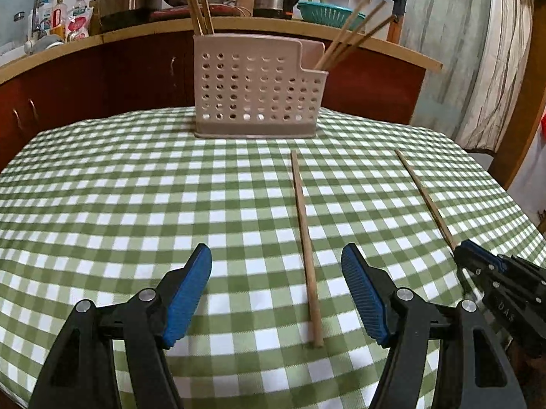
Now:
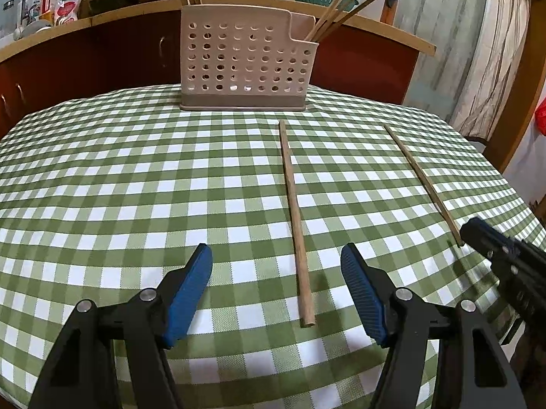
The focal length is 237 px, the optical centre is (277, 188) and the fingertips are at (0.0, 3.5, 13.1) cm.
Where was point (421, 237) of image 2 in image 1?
[423, 264]
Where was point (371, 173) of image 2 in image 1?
[378, 202]
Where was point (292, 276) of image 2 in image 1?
[304, 304]
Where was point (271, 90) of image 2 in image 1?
[283, 119]
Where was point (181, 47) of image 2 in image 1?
[195, 76]
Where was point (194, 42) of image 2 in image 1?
[207, 72]
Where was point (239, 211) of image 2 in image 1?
[255, 243]
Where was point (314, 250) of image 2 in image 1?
[323, 280]
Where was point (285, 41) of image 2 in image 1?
[295, 71]
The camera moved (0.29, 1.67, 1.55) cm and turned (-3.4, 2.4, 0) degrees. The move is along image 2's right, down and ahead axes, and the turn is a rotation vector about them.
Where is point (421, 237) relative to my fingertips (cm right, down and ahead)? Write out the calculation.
Match in image 1: (423, 264)
Lens distortion: too large to triangulate
Depth by eye ~ 17.4 cm
Right of the camera ~ 12.4 cm
Down from the camera ~ 4.3 cm
Offset = (right, down, depth) - fingertips = (12.4, 4.3, 17.4) - (0.0, 3.5, 13.1) = (12.4, 0.8, 4.3) cm
Between the fingers? no
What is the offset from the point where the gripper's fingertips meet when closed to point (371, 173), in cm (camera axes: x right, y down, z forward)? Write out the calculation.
Match in image 1: (378, 202)
Lens distortion: too large to triangulate
Depth by eye ~ 23.8 cm
Right of the camera ~ 10.0 cm
Down from the camera ~ -1.6 cm
Offset = (right, down, depth) - fingertips = (10.0, -1.6, 23.8) - (0.0, 3.5, 13.1) = (10.0, -5.1, 10.7) cm
Between the fingers? no
